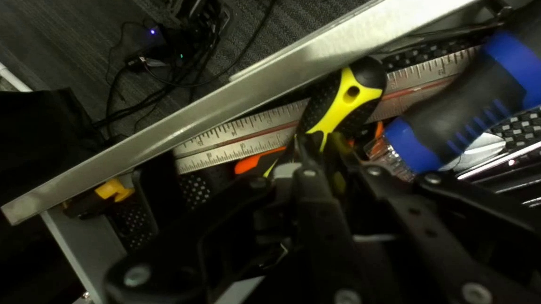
the spot at (207, 64) vs the spot at (440, 285) depth delta: 1123 millimetres
more remote of the spot at (105, 29) and the spot at (273, 43): the spot at (105, 29)
the spot at (137, 59) rearward offset from the spot at (455, 265): 1195 millimetres
the spot at (444, 279) range from camera: 71 millimetres
the spot at (444, 279)–the spot at (455, 265) distance: 6 millimetres
estimated 3D distance, the spot at (105, 29) to the spot at (207, 64): 445 millimetres
